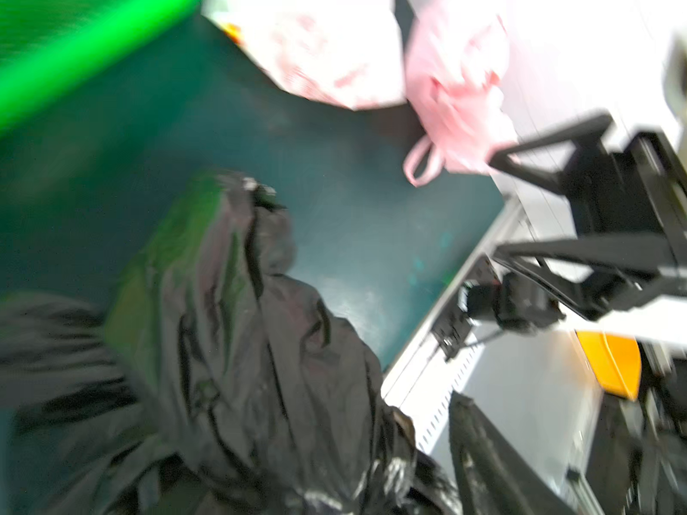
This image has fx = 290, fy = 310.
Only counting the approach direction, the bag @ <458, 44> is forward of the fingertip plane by 39 centimetres.
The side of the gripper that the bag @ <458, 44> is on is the right.
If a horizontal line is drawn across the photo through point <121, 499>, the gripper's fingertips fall above it.
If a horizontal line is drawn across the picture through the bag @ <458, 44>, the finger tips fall below it.
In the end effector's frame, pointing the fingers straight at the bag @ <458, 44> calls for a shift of 13 centimetres to the right and 14 centimetres up.
